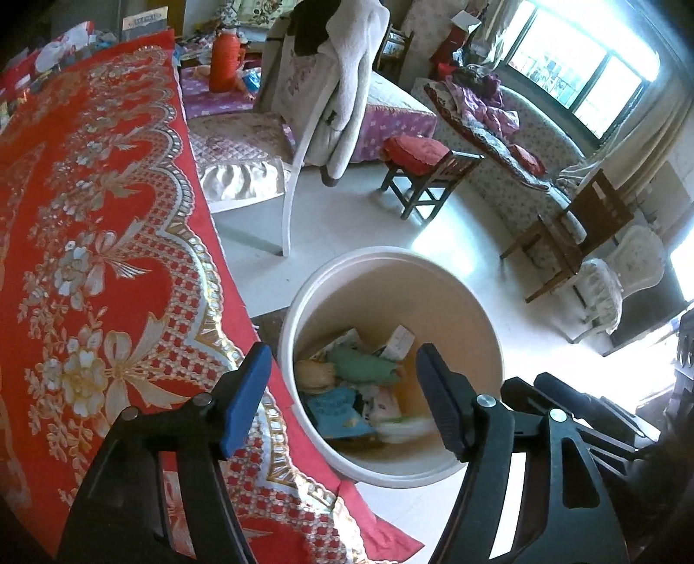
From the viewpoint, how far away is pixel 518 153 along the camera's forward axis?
1594 millimetres

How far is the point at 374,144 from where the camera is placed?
1.444m

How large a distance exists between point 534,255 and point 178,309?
7.117 ft

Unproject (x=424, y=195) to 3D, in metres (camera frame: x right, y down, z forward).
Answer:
(0.487, -0.525, 1.487)

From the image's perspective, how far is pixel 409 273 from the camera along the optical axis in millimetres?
333

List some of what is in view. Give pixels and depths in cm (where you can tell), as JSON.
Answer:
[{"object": "white-and-green tissue packet", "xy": [404, 427], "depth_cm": 34.2}, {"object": "green scrap", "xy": [365, 365], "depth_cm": 41.2}, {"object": "crumpled tan paper ball", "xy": [315, 375], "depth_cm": 41.0}, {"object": "cream round bin", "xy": [393, 256], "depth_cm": 31.2}, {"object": "red floral cloth", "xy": [87, 217]}]

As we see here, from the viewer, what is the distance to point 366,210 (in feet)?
4.491

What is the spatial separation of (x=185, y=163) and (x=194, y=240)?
0.410 feet

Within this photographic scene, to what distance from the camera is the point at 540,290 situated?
134.1cm

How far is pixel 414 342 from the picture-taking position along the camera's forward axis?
0.422 metres

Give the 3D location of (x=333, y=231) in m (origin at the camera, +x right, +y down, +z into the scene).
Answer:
(-0.044, -0.242, 1.231)

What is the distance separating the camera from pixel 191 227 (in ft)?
0.660

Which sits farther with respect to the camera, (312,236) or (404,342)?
(312,236)

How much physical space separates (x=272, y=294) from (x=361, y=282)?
725mm

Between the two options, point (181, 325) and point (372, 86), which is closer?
point (181, 325)

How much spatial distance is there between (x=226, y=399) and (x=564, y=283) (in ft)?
7.735

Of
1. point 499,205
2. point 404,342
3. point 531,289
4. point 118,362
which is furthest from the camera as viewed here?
point 499,205

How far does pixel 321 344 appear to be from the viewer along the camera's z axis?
438 mm
